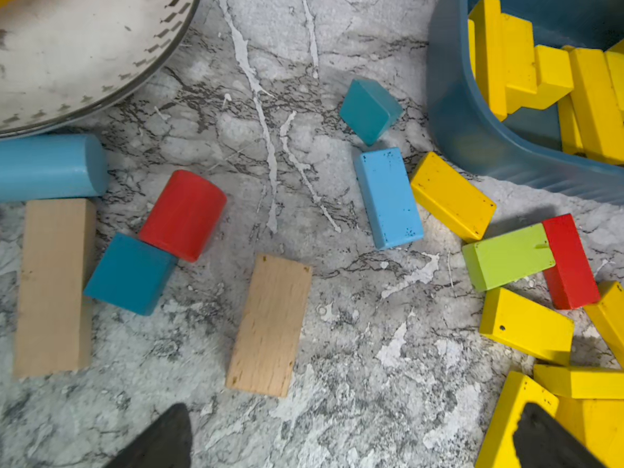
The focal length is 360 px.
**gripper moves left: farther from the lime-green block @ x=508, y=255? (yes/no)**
Yes

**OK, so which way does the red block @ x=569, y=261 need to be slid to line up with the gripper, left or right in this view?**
left

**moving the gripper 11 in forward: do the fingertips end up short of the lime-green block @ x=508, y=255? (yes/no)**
No

